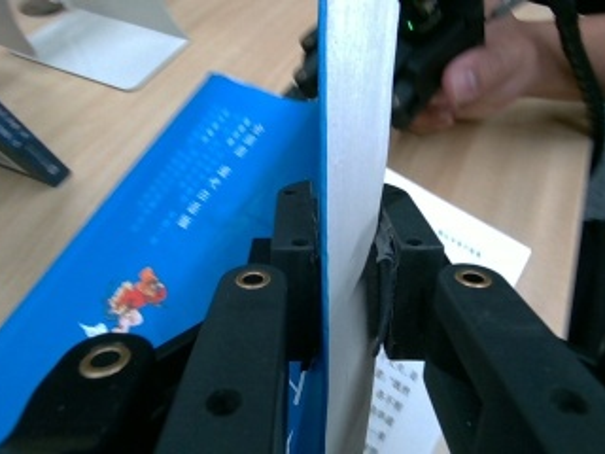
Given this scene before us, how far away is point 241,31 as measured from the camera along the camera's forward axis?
0.39 metres

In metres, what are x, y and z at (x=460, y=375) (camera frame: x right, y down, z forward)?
(0.028, 0.026, 0.071)

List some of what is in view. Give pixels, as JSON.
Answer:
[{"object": "blue cover", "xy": [195, 207]}]

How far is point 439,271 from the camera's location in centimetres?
8.2

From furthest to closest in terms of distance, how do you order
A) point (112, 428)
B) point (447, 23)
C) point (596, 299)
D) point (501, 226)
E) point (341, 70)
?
point (596, 299)
point (501, 226)
point (447, 23)
point (341, 70)
point (112, 428)

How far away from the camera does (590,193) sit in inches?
43.88

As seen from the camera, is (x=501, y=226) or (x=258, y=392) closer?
(x=258, y=392)

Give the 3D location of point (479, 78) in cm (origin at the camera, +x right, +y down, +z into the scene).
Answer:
(9.4, -7.9, 21.6)

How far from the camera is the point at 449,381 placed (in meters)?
0.07

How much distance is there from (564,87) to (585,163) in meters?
0.06

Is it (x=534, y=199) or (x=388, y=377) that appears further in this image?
(x=534, y=199)

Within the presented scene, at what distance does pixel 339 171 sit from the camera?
0.08 metres

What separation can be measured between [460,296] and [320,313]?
0.097 ft

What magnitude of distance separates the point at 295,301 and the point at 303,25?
380 mm

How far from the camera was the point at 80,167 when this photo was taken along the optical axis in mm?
288

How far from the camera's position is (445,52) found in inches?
7.90

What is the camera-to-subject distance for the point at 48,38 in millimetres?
377

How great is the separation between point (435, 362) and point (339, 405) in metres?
0.03
